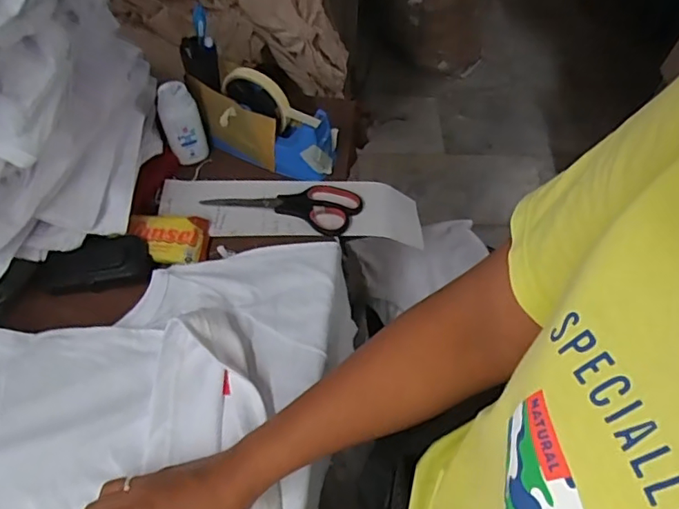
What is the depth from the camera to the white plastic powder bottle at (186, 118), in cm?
62.5
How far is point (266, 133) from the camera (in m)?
0.604
